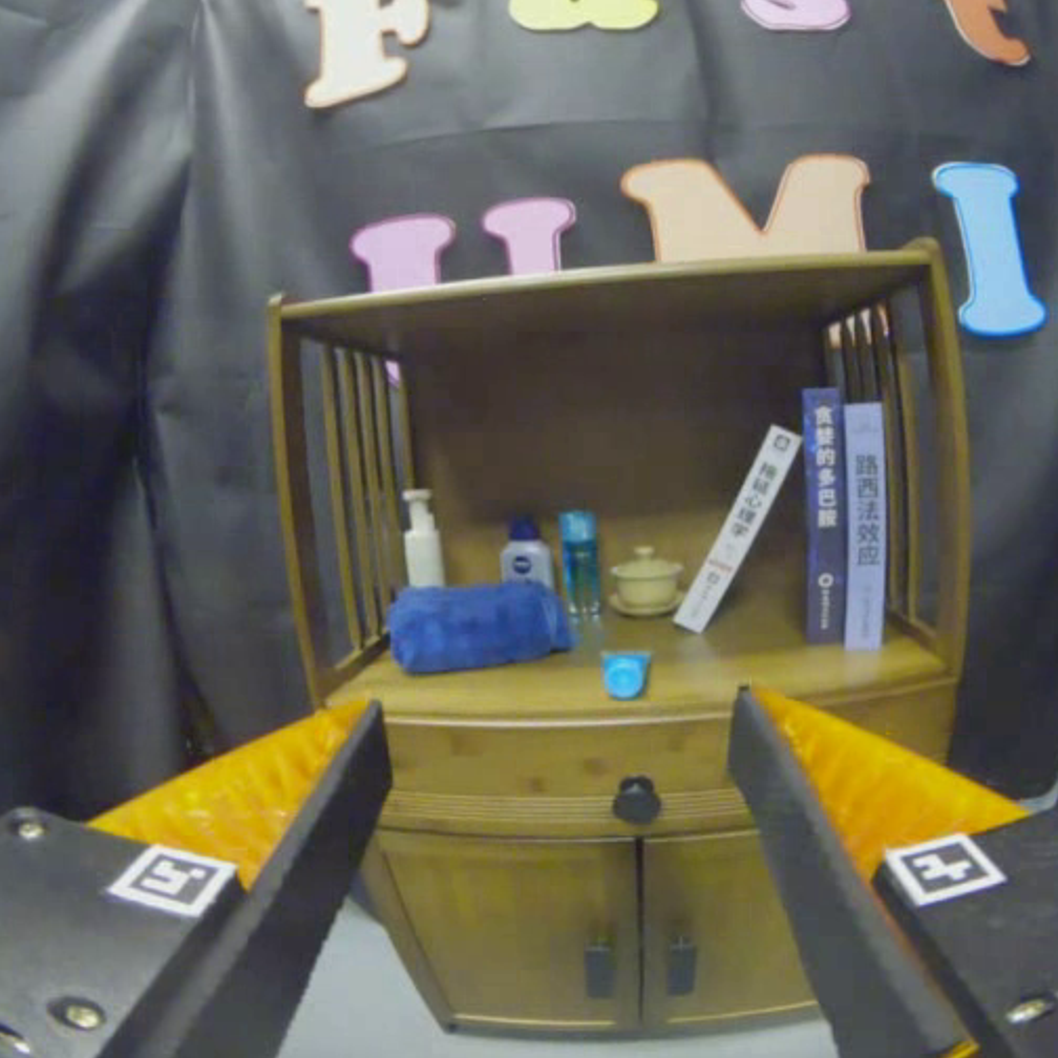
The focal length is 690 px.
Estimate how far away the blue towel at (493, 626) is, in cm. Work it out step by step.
Real span ≈ 17.5 cm
Edge pixels: (389, 632), (569, 622)
Apparent span = √((569 − 389)² + (632 − 622)²) = 180 px
Depth = focal length × real span / apparent span = 690 × 17.5 / 180 = 67.1 cm
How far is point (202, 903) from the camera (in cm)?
5.8
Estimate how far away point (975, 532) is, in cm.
86.8
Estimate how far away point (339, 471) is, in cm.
62.5
